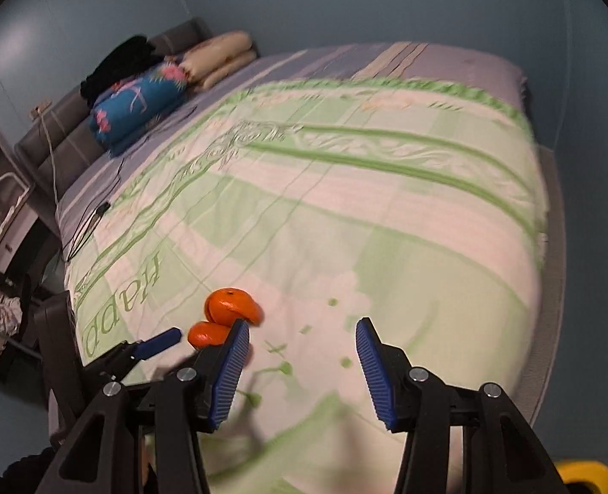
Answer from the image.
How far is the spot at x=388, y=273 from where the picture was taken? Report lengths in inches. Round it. The camera is 10 inches from the spot at x=388, y=273.
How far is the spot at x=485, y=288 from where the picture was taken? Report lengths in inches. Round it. The camera is 8 inches from the spot at x=485, y=288.
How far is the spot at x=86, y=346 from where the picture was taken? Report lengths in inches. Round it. The camera is 13 inches from the spot at x=86, y=346.
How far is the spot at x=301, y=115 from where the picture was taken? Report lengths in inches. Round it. The camera is 22 inches from the spot at x=301, y=115.
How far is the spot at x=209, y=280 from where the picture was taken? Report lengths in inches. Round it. The camera is 13 inches from the spot at x=209, y=280.
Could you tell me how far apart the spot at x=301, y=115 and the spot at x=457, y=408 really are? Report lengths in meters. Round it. Just about 0.61 meters.
